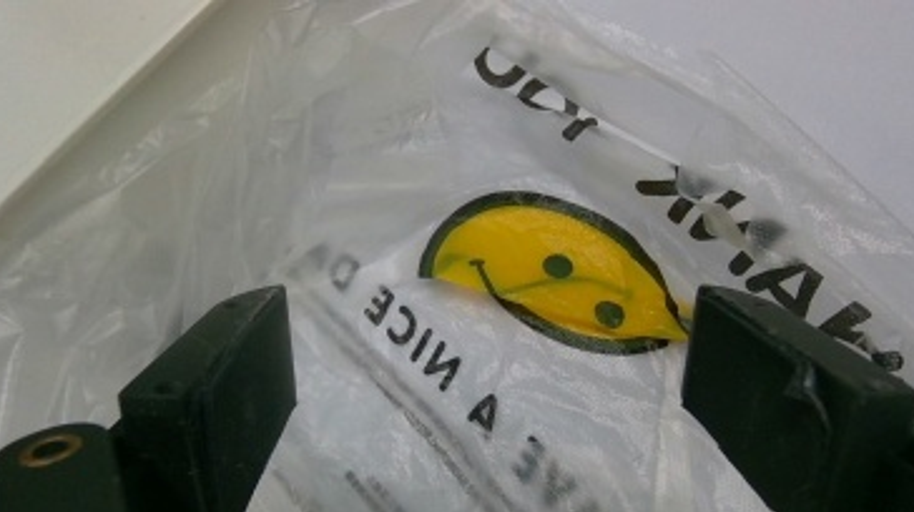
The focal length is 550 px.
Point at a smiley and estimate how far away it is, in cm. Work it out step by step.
Pixel: (523, 247)
Opposite edges: (537, 331), (594, 213)
Span in the image = sqrt((594 - 537)**2 + (331 - 213)**2) = 131 px
Real span ~ 5.4 cm
Distance = focal length * real span / span in the image = 550 * 5.4 / 131 = 22.7 cm
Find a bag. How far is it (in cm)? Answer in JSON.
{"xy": [490, 176], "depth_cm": 23.4}
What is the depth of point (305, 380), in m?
0.220
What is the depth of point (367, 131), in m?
0.242
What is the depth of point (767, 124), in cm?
16.2
